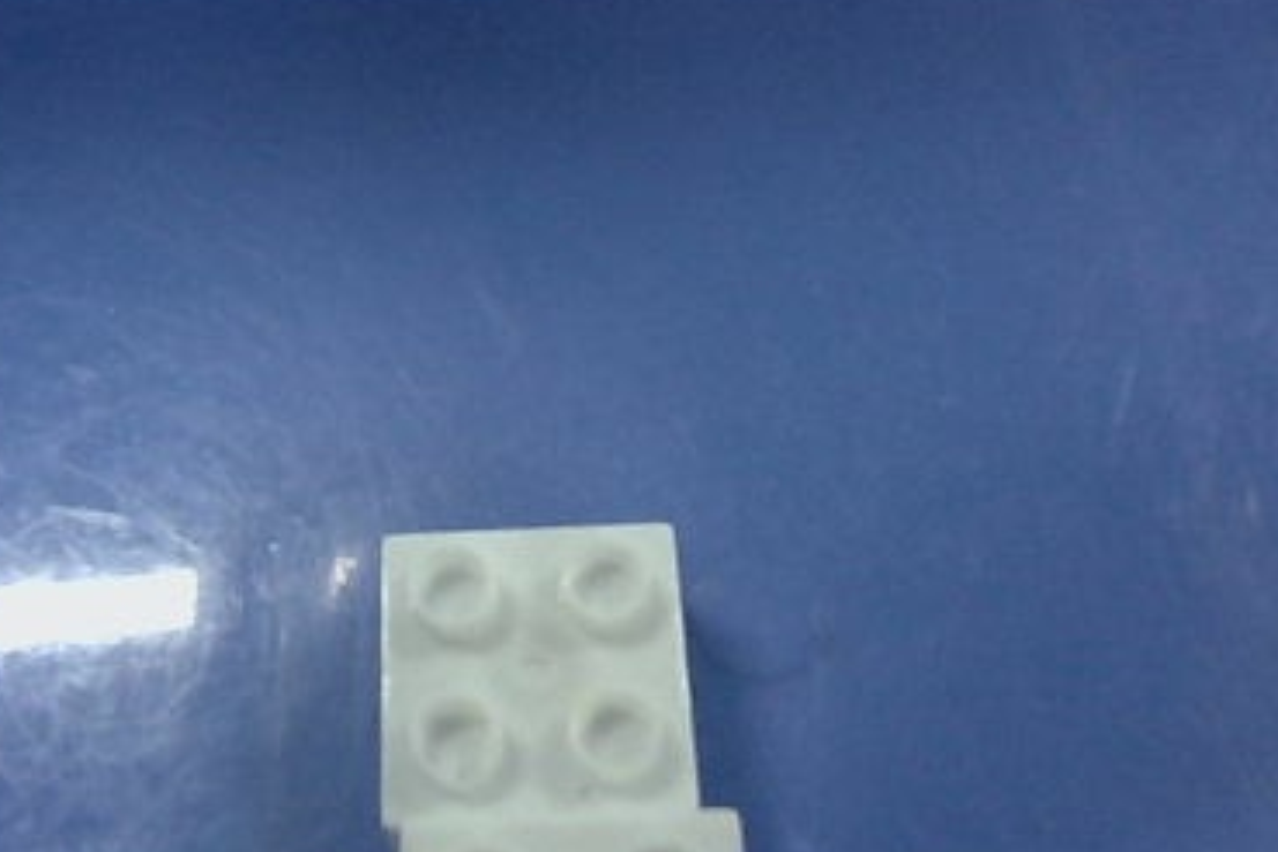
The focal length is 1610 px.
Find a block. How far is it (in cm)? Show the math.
Pixel: (535, 642)
Edges: (381, 682), (682, 664)
Span in pixels = √((682 - 381)² + (682 - 664)²) = 302 px
Physical span ≈ 3.1 cm
Distance from the camera = focal length × physical span / span in pixels = 1610 × 3.1 / 302 = 16.5 cm
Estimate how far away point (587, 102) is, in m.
0.227
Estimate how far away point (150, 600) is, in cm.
19.6
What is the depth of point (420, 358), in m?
0.209
